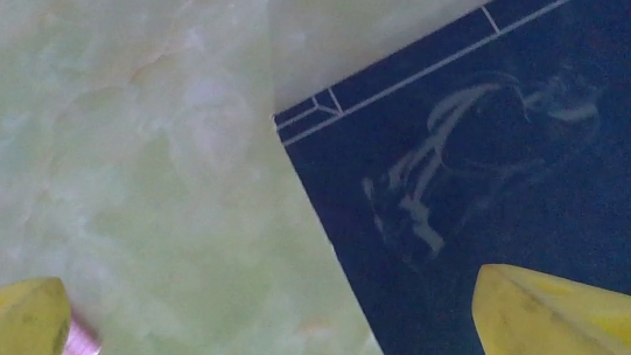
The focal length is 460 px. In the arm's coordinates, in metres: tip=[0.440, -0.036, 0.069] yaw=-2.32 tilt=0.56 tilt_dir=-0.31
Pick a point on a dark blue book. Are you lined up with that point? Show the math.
Dark blue book: pixel (491, 185)
Where the gripper would land: (311, 240)
Gap right in the picture ≈ 0.052 m
Gap up in the picture ≈ 0.018 m
Picture right, in the arm's axes = (cos(yaw), sin(yaw)) = (cos(-2.32), sin(-2.32)) = (-0.681, -0.732)
Picture up, in the arm's axes = (-sin(yaw), cos(yaw)) = (0.732, -0.681)
Move = gap right * picture right + gap up * picture up = 0.052 * (-0.681, -0.732) + 0.018 * (0.732, -0.681) = (-0.022, -0.050) m
Goal = tip + move = (0.440, -0.036) + (-0.022, -0.050) = (0.418, -0.086) m
Length of the move = sqrt((-0.022)^2 + (-0.050)^2) = 0.055 m
Lined up (within 0.02 m)? 0.055 >= 0.02, so no
